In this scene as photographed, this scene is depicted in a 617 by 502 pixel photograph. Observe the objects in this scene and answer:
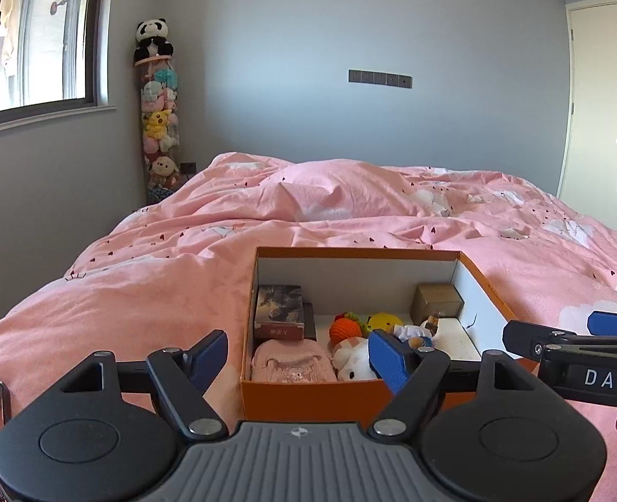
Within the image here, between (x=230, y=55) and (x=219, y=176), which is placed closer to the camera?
(x=219, y=176)

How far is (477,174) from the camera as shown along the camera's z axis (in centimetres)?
123.5

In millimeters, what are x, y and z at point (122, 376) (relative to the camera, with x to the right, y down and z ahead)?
(-59, 39, 81)

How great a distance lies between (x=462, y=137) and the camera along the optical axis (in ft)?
6.462

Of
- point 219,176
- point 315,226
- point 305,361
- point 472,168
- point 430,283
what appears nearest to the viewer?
point 305,361

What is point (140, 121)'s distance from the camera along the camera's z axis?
1.816m

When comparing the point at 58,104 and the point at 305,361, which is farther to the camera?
the point at 58,104

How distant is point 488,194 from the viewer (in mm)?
1113

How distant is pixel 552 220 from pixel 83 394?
1216 millimetres

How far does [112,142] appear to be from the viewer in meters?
1.554

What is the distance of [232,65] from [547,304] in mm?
2174

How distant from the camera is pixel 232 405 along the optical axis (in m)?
0.278

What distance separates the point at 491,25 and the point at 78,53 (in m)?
2.775

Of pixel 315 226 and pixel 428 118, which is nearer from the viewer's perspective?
pixel 315 226

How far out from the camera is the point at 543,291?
345 millimetres

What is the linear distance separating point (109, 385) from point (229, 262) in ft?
1.419

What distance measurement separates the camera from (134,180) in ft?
6.068

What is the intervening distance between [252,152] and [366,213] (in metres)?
1.555

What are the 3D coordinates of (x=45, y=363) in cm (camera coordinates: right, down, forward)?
(-19.5, 8.2, 16.1)

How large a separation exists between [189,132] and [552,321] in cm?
229.3

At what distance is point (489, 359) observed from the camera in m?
0.084

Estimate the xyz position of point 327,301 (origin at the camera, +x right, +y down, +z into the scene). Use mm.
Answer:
(27, 71, 444)

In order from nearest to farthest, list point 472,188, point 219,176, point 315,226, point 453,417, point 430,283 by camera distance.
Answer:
1. point 453,417
2. point 430,283
3. point 315,226
4. point 219,176
5. point 472,188
